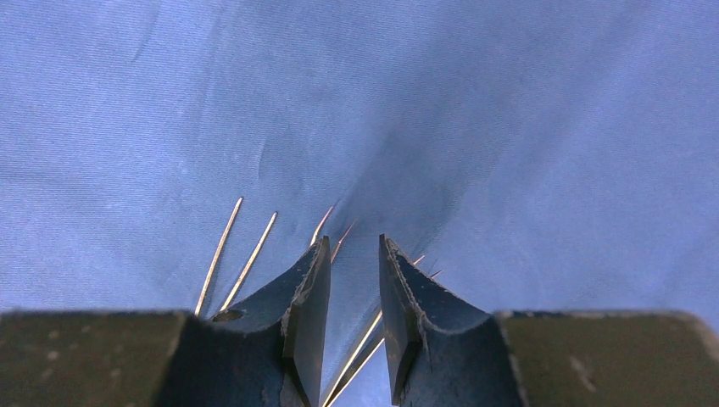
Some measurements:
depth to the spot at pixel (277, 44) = 13 centimetres.
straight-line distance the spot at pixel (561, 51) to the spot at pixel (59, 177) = 20 centimetres.
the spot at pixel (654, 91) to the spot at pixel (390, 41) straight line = 12 centimetres.
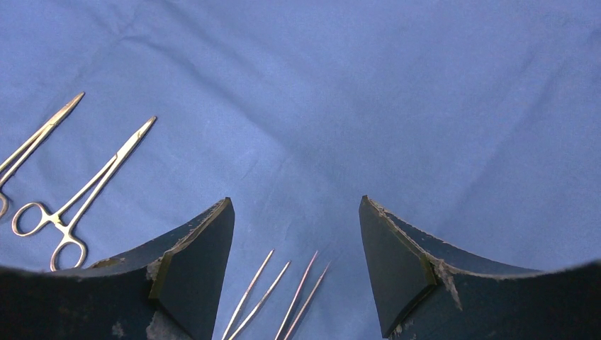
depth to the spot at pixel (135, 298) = 6 centimetres.
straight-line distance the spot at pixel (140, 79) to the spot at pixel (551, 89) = 33 centimetres.
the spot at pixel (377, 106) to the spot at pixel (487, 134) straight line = 9 centimetres.
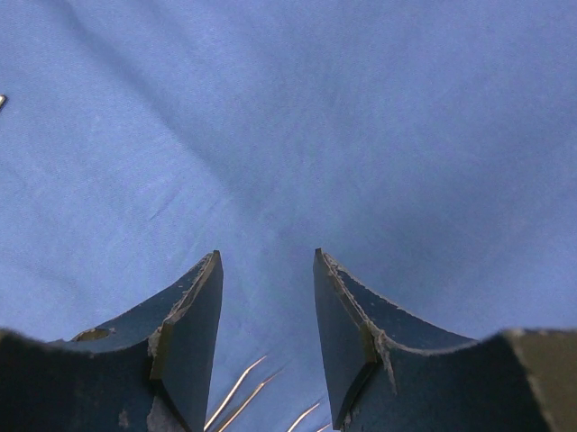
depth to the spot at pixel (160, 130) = 19 centimetres.
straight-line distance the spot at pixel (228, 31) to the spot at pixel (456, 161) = 13 centimetres.
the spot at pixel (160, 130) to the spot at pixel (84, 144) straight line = 4 centimetres.
